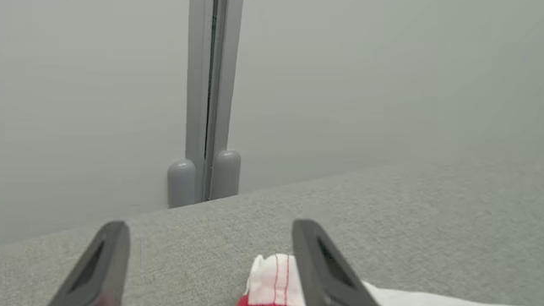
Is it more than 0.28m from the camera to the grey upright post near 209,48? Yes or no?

yes

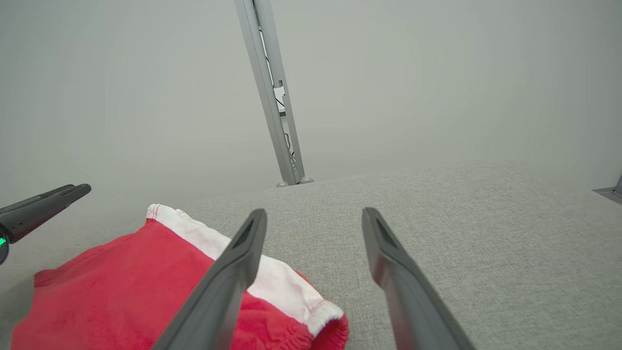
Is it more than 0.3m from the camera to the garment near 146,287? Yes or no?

no

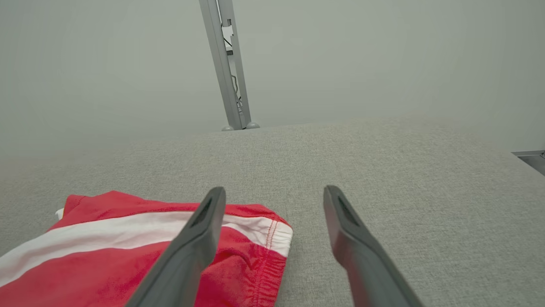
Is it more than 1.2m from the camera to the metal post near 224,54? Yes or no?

no

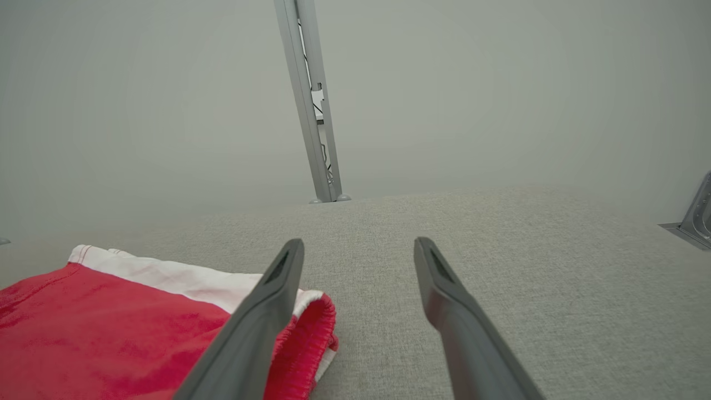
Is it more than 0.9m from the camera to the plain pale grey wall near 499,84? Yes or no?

no

